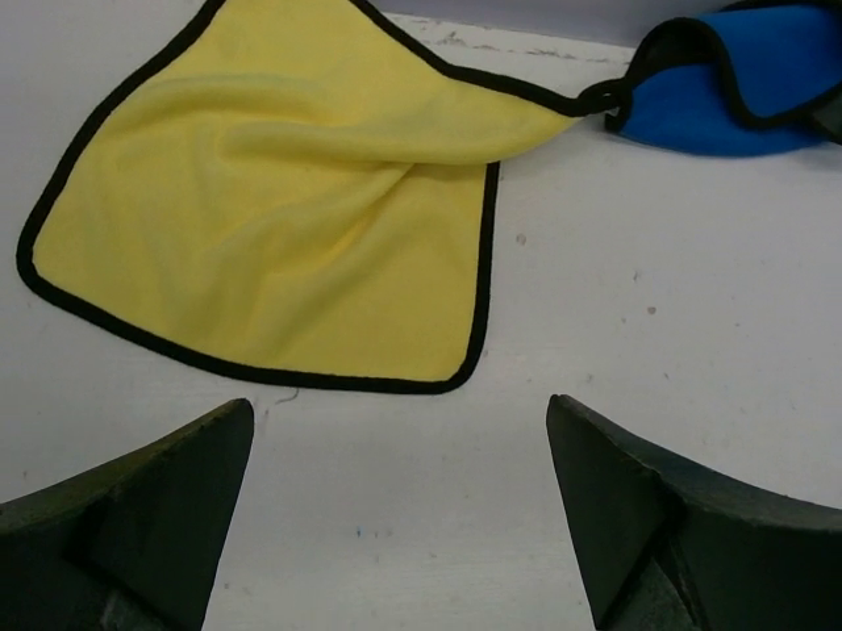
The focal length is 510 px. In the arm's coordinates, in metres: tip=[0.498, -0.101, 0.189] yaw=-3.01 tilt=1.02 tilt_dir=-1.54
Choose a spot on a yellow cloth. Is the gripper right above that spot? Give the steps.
Yellow cloth: at (267, 213)
Where the gripper would land: (363, 405)
Gap right in the picture: about -0.062 m
Gap up in the picture: about 0.113 m
Picture right, in the arm's axes = (cos(yaw), sin(yaw)) = (cos(-3.01), sin(-3.01)) = (-0.991, -0.131)
Picture up, in the arm's axes = (-sin(yaw), cos(yaw)) = (0.131, -0.991)
Move = gap right * picture right + gap up * picture up = -0.062 * (-0.991, -0.131) + 0.113 * (0.131, -0.991) = (0.076, -0.104) m
New position = tip + move = (0.498, -0.101) + (0.076, -0.104) = (0.574, -0.205) m
Length of the move = sqrt(0.076^2 + (-0.104)^2) = 0.129 m
Lined up (within 0.02 m)? 0.129 >= 0.02, so no
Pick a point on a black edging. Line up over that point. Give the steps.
Black edging: at (592, 104)
Where the gripper would land: (363, 405)
Gap right in the picture: about 0.139 m
Gap up in the picture: about 0.191 m
Picture right, in the arm's axes = (cos(yaw), sin(yaw)) = (cos(-3.01), sin(-3.01)) = (-0.991, -0.131)
Picture up, in the arm's axes = (-sin(yaw), cos(yaw)) = (0.131, -0.991)
Move = gap right * picture right + gap up * picture up = 0.139 * (-0.991, -0.131) + 0.191 * (0.131, -0.991) = (-0.113, -0.207) m
New position = tip + move = (0.498, -0.101) + (-0.113, -0.207) = (0.385, -0.308) m
Length of the move = sqrt((-0.113)^2 + (-0.207)^2) = 0.236 m
Lined up already (within 0.02 m)? 0.236 >= 0.02, so no
